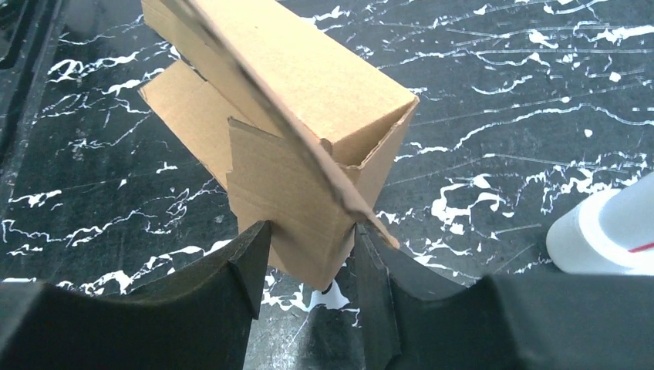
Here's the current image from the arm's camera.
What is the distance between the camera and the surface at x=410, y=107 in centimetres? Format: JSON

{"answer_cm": 13.6}

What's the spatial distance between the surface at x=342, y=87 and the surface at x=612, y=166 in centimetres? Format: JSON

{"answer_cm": 17.5}

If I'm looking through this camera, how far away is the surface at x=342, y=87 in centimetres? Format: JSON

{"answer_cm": 13.3}

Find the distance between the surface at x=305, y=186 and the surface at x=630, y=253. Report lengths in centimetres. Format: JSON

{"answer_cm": 12.9}

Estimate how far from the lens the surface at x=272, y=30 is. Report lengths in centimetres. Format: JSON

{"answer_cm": 15.3}

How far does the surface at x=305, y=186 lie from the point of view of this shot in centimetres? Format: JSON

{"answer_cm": 12.4}

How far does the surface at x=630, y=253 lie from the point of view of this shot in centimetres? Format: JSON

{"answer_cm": 12.9}

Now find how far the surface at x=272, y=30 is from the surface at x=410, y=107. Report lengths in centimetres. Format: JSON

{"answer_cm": 7.3}

